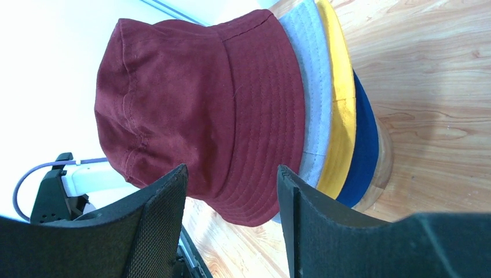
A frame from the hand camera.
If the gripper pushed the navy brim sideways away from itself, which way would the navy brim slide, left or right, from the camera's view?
right
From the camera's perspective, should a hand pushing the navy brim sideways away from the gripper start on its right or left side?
left
